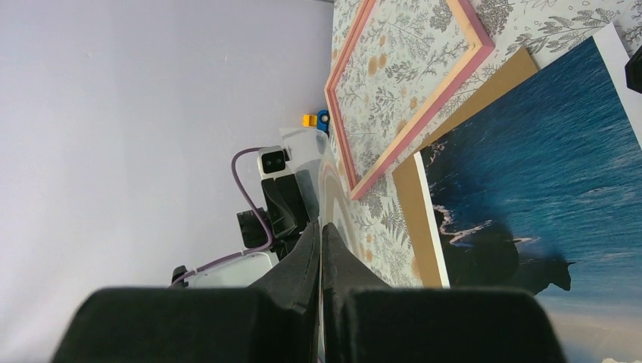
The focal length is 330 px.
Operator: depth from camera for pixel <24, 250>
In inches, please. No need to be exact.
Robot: Approximately 31 inches.
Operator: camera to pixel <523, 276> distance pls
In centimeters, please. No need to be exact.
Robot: Pixel <523, 276> sits about 36 centimeters away.
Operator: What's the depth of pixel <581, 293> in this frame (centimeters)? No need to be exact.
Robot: Approximately 30 centimeters.
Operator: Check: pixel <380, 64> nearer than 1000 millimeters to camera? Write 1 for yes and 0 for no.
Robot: 1
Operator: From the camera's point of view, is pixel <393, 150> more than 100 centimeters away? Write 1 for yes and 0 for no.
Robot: 0
